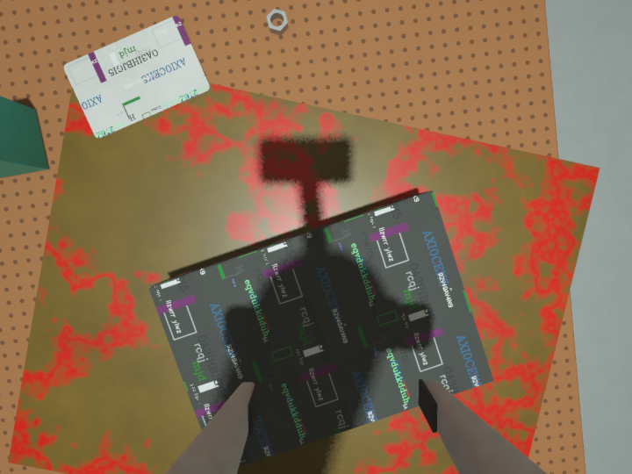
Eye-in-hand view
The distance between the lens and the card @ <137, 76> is 24.8 cm.
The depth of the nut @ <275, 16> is 24.7 cm.
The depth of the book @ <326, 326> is 22.4 cm.
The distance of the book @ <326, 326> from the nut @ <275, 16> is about 20.8 cm.
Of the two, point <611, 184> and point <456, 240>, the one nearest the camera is point <456, 240>.
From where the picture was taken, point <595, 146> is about 115.6 cm away.
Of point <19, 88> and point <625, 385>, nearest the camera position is point <19, 88>.
